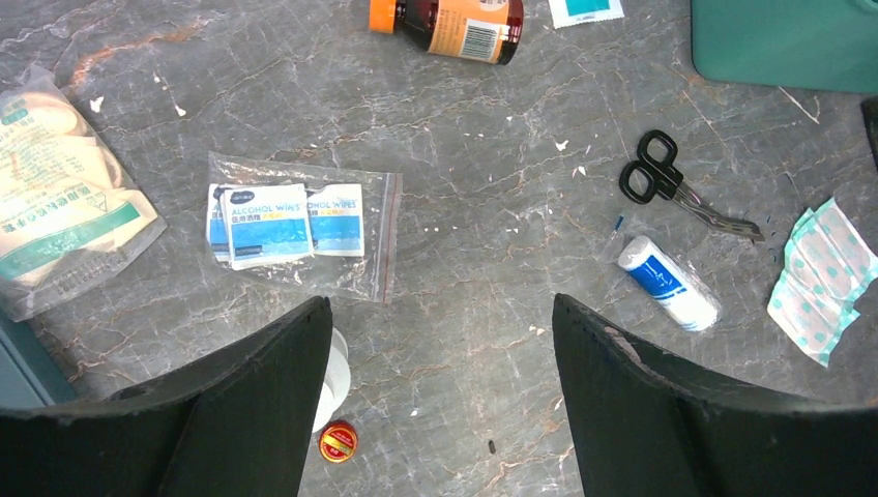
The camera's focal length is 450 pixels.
Question: Tell me the along-axis distance from the gripper's tips to the glove packet.
1. 1.1 centimetres
2. 11.0 centimetres
3. 2.4 centimetres
4. 5.2 centimetres
Answer: 2

Question: Estimate depth: the red tin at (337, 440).
1. 14.8 centimetres
2. 30.0 centimetres
Answer: 2

Question: Which way should I jog the tool to line it up with the blue-white tube, left or right?
1. left
2. right
Answer: 2

Question: Compared with the jaws, is the glove packet on the left or the right?
1. right
2. left
Answer: 2

